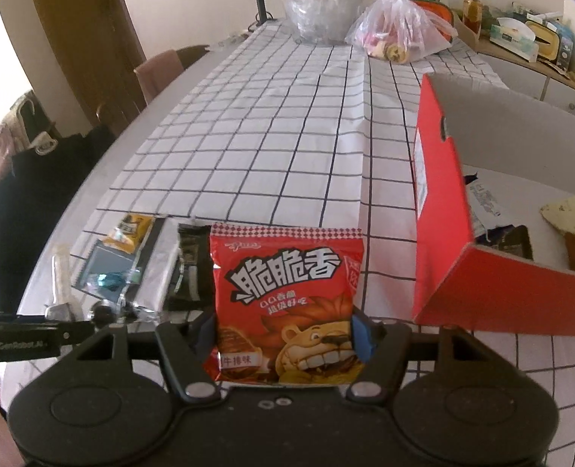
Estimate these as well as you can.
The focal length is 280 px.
### What's the depth to the red chip bag at <285, 308>? Give it in cm. Number only.
12.6

### Compute the norm of the vector from the red box at <442, 213> to the red chip bag at <285, 308>. Give it in cm. Number only.
11.3

### i need the depth for the red box at <442, 213>
Give it in cm. Number only.
15.8

### How far away from the viewer does the spot at <205, 266> sit? Give it in cm. Number only.
21.3

### Does the spot at <478, 166> or the spot at <173, 313> sit farther from the camera?
spot at <478, 166>

### does the spot at <298, 45> sit closer to the lens than the spot at <446, 256> does
Nope

